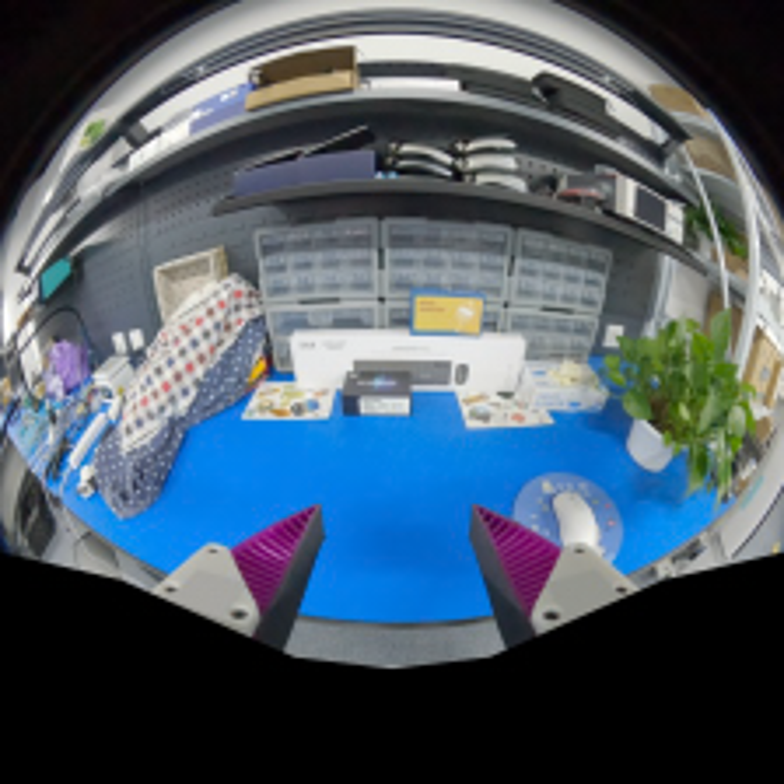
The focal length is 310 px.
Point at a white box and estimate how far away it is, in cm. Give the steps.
Location: (323, 358)
Edges: (291, 356), (522, 363)
Size in the image = √((522 - 291)² + (363 - 356)²) = 231 px
Actual size ≈ 53.3 cm
Depth = focal length × actual size / size in the image = 310 × 53.3 / 231 = 71.5 cm
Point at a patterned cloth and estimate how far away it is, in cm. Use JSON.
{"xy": [197, 337], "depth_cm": 58.0}
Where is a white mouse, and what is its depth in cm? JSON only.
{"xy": [575, 519], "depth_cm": 39.7}
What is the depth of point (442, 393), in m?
0.705
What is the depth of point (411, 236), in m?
0.578
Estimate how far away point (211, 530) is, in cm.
39.3
